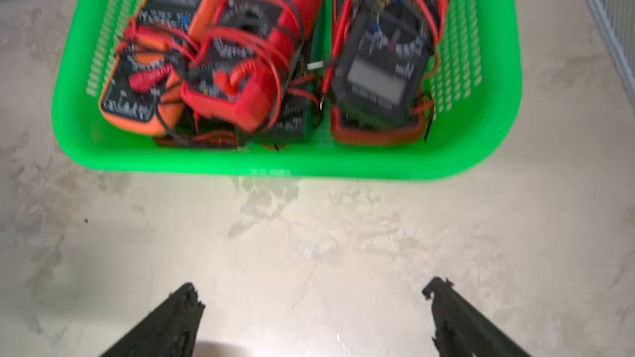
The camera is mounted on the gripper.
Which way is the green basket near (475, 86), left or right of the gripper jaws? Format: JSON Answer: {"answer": "right"}
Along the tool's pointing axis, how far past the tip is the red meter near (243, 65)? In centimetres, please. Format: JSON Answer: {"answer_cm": 12.2}
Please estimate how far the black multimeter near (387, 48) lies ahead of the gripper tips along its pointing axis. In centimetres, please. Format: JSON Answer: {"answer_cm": 14.1}
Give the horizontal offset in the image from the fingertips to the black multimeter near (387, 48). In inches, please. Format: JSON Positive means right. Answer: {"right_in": 2.2}
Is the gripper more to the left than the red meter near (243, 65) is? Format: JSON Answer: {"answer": false}
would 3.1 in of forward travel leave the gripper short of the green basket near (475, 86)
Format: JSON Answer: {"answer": true}
